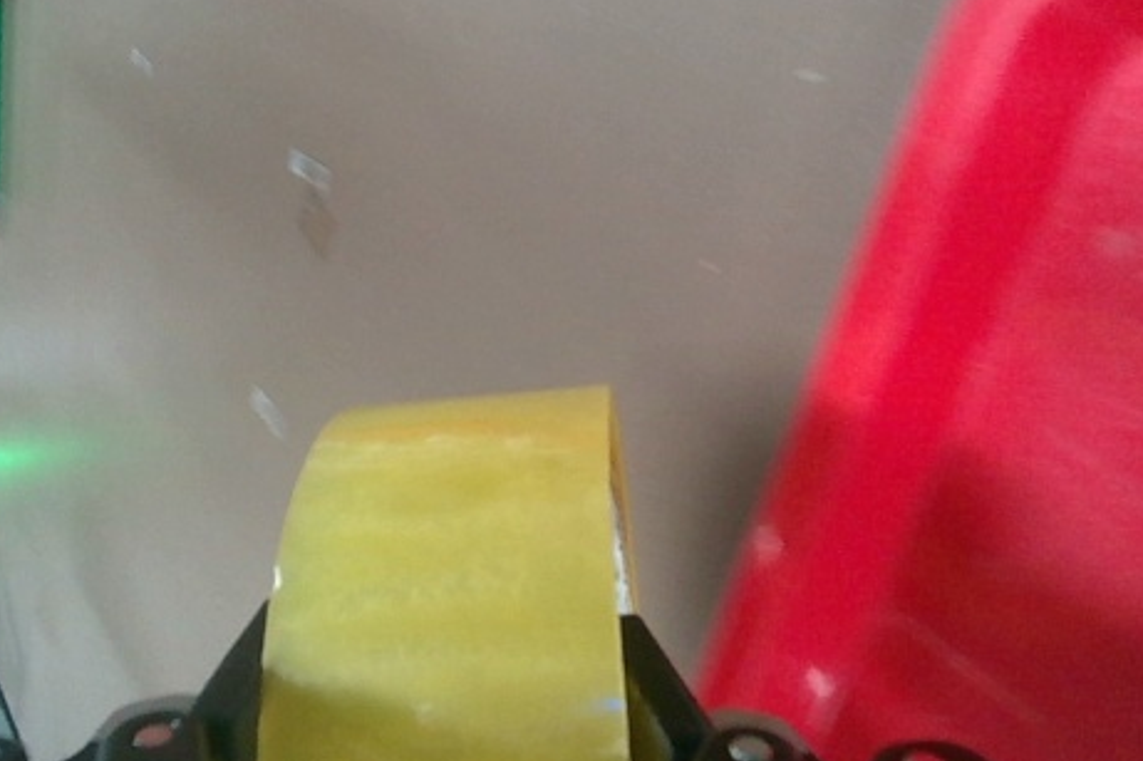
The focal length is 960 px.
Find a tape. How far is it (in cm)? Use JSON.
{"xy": [447, 737], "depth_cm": 13.0}
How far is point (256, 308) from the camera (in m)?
0.49
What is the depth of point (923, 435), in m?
0.23
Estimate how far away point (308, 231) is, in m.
0.45
